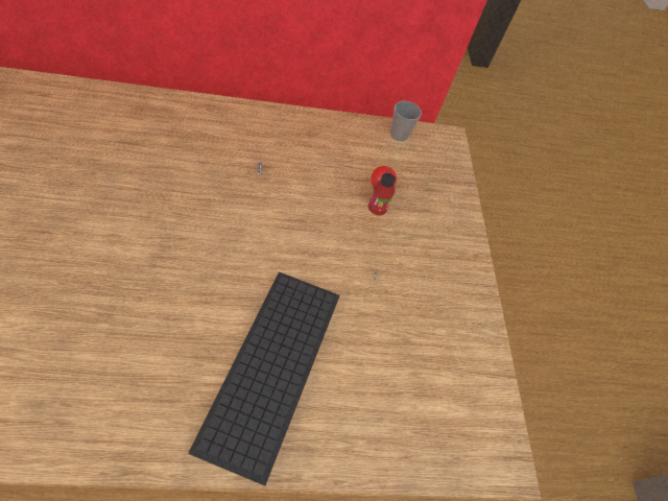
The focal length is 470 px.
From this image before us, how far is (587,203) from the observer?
2.068 metres

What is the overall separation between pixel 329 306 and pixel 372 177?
1.113ft

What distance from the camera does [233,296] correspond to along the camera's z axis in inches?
35.21

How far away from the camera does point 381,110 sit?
1534 mm

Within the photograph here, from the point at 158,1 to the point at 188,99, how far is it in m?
0.311

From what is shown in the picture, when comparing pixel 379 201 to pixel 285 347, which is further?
pixel 379 201

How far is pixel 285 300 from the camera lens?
2.916 feet

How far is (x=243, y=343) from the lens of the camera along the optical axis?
32.78 inches

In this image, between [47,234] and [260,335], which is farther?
[47,234]

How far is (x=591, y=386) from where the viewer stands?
1.582 metres

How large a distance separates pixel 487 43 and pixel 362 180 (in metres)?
1.724

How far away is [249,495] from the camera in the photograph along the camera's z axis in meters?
1.252

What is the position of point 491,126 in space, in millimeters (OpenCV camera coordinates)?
(756, -595, 2254)

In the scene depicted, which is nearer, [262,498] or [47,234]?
[47,234]

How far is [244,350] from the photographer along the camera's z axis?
827mm

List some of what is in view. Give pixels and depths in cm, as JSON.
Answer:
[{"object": "cup", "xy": [402, 124], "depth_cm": 114.9}, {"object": "bottle", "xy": [382, 194], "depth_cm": 100.0}, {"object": "keyboard", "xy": [266, 380], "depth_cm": 80.4}]

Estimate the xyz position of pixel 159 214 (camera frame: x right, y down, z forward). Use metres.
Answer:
(-0.362, -0.075, 0.970)

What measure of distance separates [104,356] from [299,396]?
0.338m
